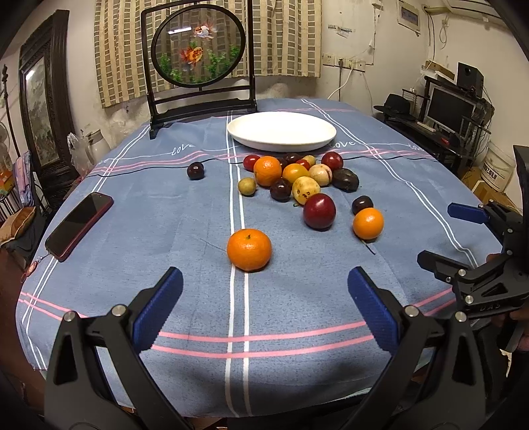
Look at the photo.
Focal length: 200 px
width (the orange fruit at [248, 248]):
4.4 centimeters.
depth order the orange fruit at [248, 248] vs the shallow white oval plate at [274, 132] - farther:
The shallow white oval plate.
